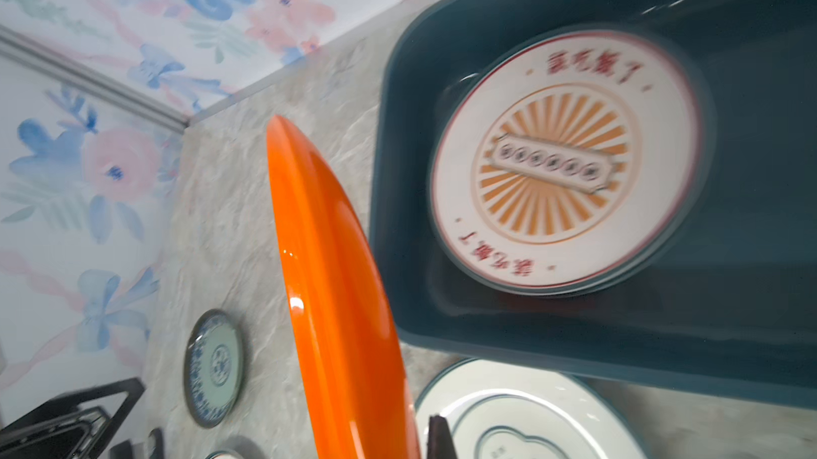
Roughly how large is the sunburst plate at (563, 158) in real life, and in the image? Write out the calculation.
True size ≈ 17.7 cm
Edges: (567, 32), (567, 293)
Size in pixels = 293 − 32 = 261 px
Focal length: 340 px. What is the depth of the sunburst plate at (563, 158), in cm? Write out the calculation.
Distance = focal length × true size ÷ size in pixels = 340 × 17.7 ÷ 261 = 23.1 cm
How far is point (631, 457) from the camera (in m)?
0.200
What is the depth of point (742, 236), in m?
0.194
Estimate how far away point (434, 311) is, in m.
0.289
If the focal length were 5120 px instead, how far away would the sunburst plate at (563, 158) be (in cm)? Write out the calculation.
Distance = focal length × true size ÷ size in pixels = 5120 × 17.7 ÷ 261 = 347.2 cm
